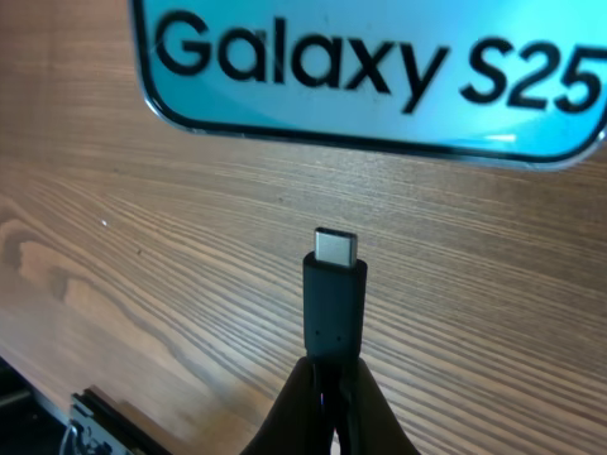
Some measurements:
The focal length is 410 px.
<question>please estimate depth for the surface at (x=514, y=430)
A) 22.8 centimetres
B) 39.3 centimetres</question>
<answer>A) 22.8 centimetres</answer>
<question>please estimate depth for the surface at (x=300, y=432)
A) 6.3 centimetres
B) 3.9 centimetres</question>
<answer>A) 6.3 centimetres</answer>
<question>please estimate depth for the surface at (x=229, y=396)
A) 36.2 centimetres
B) 76.4 centimetres
C) 17.2 centimetres
D) 8.2 centimetres</question>
<answer>A) 36.2 centimetres</answer>
<question>please estimate depth for the surface at (x=294, y=162)
A) 54.6 centimetres
B) 17.7 centimetres
C) 31.1 centimetres
D) 10.1 centimetres</question>
<answer>C) 31.1 centimetres</answer>
<question>please estimate depth for the surface at (x=81, y=402)
A) 11.7 centimetres
B) 23.6 centimetres
C) 47.6 centimetres</question>
<answer>C) 47.6 centimetres</answer>
<question>please estimate depth for the surface at (x=318, y=166)
A) 17.8 centimetres
B) 29.9 centimetres</question>
<answer>B) 29.9 centimetres</answer>
